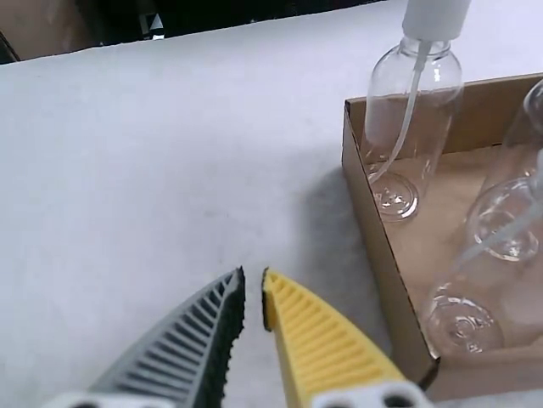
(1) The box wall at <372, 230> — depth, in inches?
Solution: 7.5 in
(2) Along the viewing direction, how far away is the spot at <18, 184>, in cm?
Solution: 28.7 cm
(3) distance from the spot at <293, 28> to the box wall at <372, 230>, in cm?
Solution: 26.2 cm
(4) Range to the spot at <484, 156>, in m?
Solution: 0.246 m
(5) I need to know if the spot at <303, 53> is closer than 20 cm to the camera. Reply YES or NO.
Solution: NO
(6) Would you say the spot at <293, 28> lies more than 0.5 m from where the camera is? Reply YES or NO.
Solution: NO
